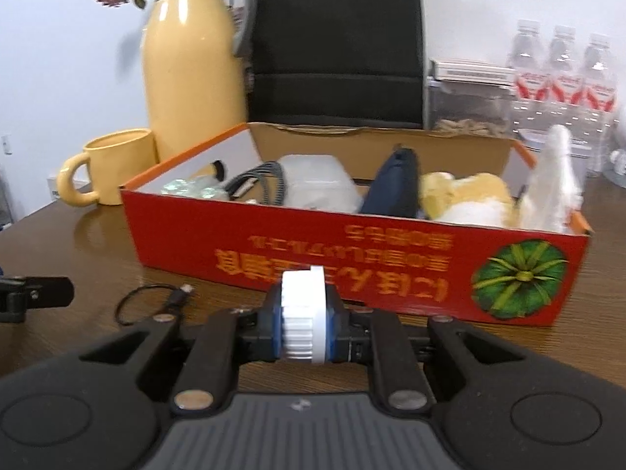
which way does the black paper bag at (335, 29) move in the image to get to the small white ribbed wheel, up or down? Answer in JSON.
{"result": "down"}
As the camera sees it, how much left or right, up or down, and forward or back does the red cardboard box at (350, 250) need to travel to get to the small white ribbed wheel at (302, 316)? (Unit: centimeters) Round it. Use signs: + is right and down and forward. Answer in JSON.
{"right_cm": -3, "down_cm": 1, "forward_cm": -11}
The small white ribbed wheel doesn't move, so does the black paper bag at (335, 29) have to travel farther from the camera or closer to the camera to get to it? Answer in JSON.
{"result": "closer"}
